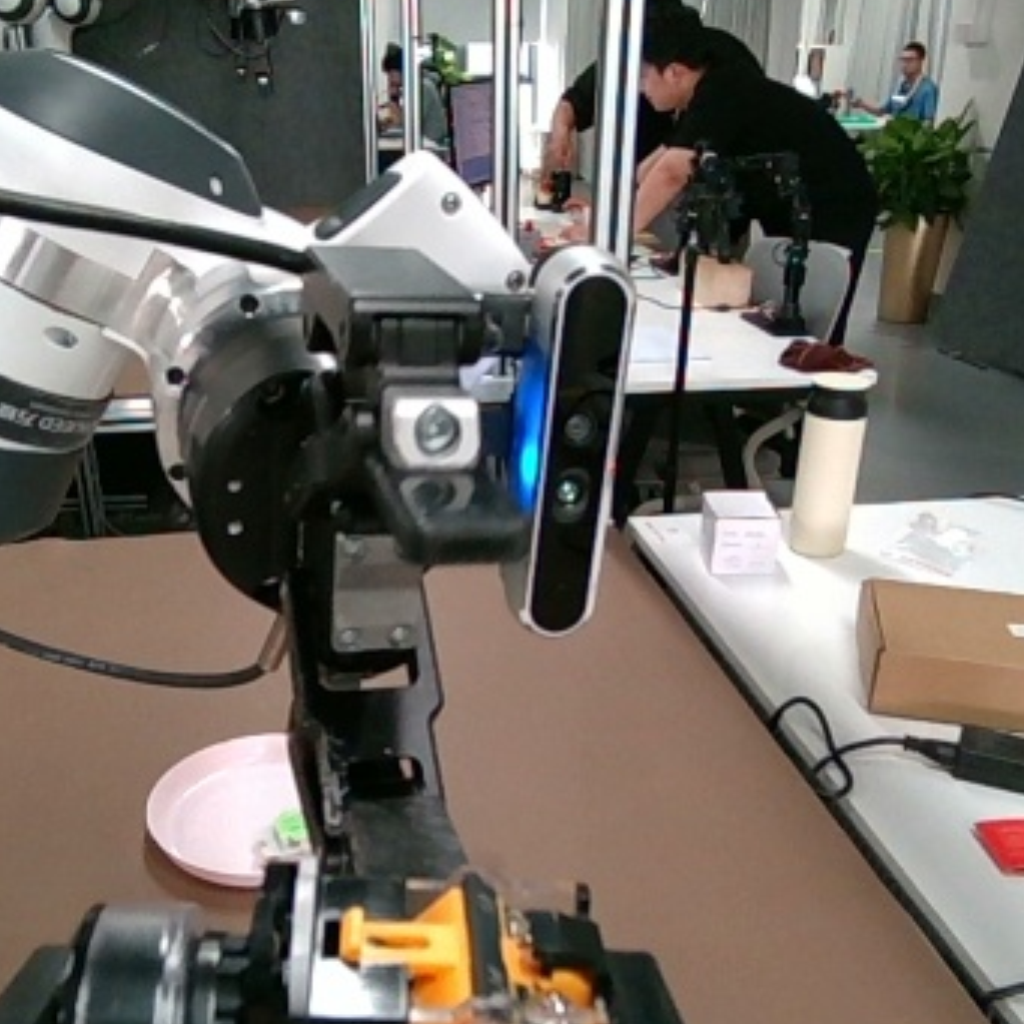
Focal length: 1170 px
the box @ x=740, y=518 width estimate: 9 centimetres
the plate @ x=220, y=803 distance from viewpoint: 92 centimetres
3D distance between the plate @ x=220, y=803 and the box @ x=740, y=518: 71 centimetres
